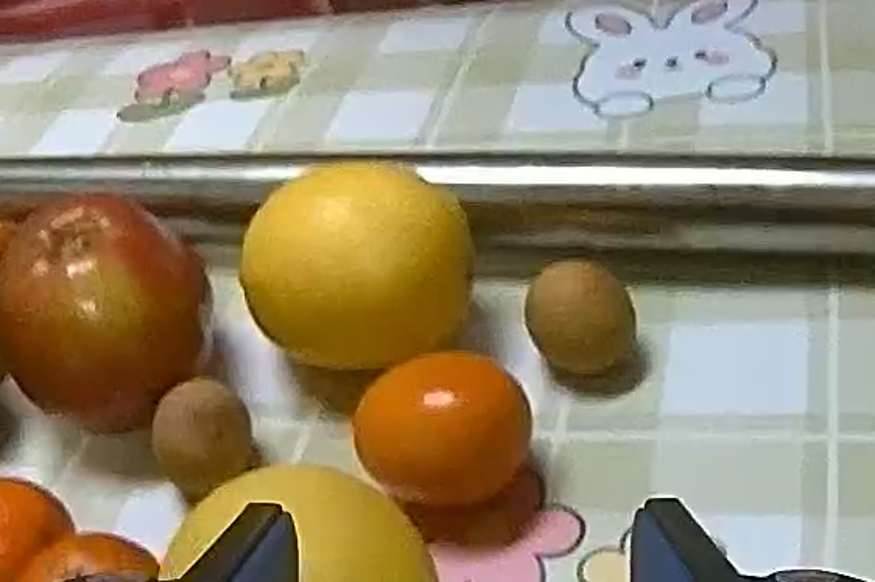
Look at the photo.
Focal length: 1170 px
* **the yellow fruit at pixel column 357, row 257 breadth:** 59 millimetres
